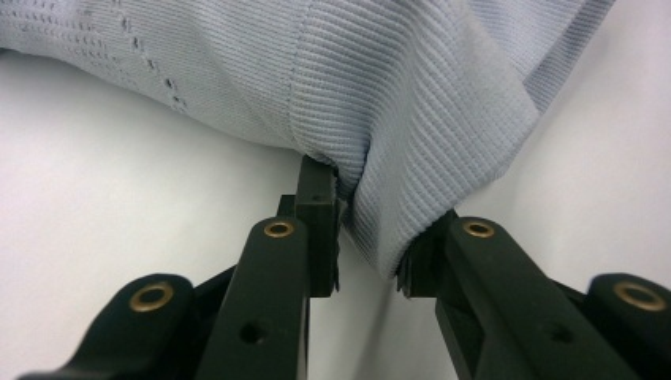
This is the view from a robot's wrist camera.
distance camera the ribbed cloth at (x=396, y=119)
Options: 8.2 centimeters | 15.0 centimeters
8.2 centimeters

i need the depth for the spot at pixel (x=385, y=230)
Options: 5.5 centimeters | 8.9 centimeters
8.9 centimeters

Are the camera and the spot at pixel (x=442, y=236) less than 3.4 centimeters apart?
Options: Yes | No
No

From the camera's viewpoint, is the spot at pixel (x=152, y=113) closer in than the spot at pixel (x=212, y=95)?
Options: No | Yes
No

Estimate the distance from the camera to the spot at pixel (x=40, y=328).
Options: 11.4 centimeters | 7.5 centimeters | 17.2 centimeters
11.4 centimeters

